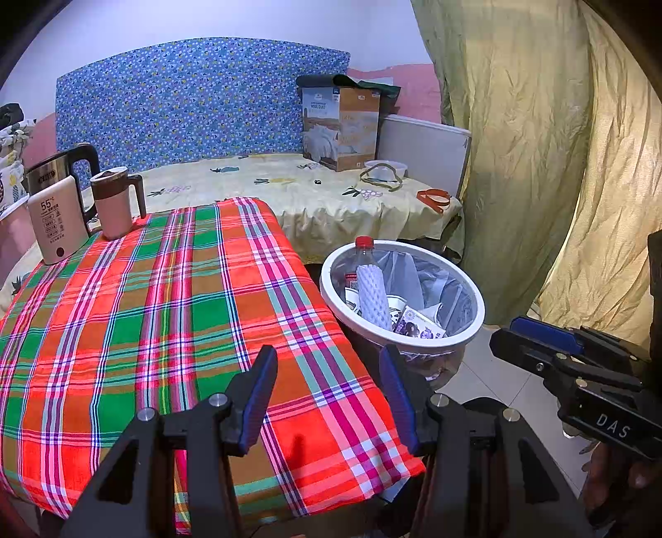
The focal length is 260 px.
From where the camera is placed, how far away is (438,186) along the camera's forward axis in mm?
1144

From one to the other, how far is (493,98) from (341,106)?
0.76 metres

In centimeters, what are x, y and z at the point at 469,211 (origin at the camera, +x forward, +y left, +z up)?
(101.8, -66.0, 34.4)

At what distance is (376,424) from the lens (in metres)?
0.18

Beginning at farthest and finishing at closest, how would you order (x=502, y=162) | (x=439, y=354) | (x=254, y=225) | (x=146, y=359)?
(x=502, y=162) > (x=254, y=225) > (x=439, y=354) > (x=146, y=359)

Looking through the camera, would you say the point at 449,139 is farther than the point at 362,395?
Yes

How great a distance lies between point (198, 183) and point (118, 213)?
26.54 inches

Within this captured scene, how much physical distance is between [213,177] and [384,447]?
1.22 meters

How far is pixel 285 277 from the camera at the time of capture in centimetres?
32.9

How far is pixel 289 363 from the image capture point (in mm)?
225

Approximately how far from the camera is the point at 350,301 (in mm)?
345

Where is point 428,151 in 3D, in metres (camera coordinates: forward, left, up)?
(1.121, -0.528, 0.695)

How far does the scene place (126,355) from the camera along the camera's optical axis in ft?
0.64

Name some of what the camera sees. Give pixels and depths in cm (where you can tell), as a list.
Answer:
- lidded mug [114,202]: 34.5 cm
- white warmer [56,223]
- desk [166,315]: 25.0 cm
- kettle [62,167]

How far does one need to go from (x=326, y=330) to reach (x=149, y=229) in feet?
1.36

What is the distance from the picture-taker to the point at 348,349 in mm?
249

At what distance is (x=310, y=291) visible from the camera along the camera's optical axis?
312 mm

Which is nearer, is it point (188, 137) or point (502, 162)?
point (502, 162)
